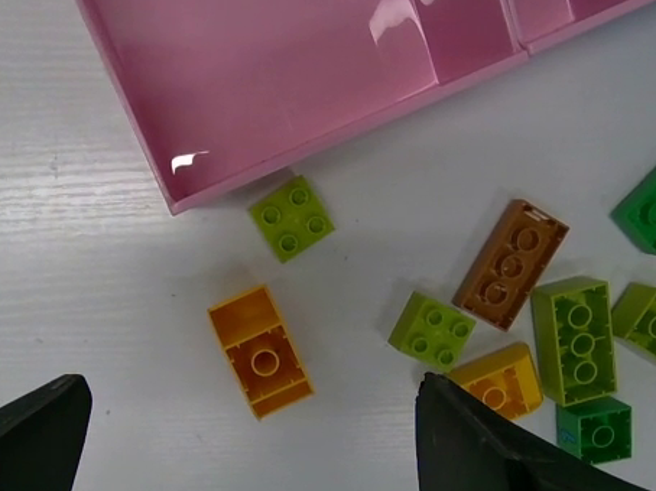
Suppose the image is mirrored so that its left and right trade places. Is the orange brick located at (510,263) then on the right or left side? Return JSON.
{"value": "left"}
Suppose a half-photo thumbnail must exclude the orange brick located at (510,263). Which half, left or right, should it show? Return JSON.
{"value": "left"}
